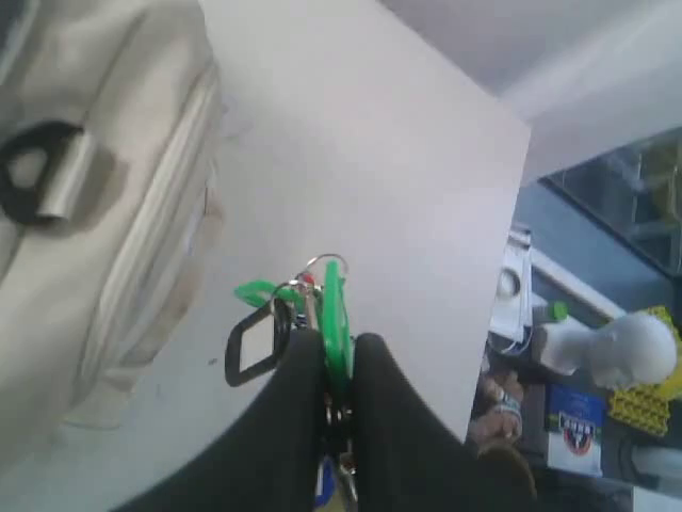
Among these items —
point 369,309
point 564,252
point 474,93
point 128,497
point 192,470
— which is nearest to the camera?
point 192,470

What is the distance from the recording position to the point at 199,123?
257 millimetres

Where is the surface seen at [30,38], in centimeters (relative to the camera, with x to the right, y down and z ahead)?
(-13.3, -8.3, 22.7)

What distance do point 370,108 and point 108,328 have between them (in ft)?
1.343

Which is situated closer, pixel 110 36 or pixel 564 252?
pixel 110 36

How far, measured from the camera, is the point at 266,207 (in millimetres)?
466

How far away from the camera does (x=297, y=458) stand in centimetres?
7.0

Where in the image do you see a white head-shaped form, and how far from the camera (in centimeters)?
(623, 347), 101.0 centimeters

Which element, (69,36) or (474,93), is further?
(474,93)

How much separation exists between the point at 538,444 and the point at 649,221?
5.209ft

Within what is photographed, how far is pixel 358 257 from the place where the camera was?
1.641 ft

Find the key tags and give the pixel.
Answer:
(333, 304)

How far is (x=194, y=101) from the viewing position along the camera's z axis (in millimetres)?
258

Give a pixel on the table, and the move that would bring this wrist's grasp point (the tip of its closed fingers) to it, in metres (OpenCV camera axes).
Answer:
(353, 160), offset (0.014, -0.105, 0.410)

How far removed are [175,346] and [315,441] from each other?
34.2 cm

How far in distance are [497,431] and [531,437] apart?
0.139 metres

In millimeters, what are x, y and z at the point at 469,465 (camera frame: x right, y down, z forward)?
(17, 31, 71)

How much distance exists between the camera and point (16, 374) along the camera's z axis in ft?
0.625

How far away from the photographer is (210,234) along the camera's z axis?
42.8 cm

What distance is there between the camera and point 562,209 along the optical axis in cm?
200.1
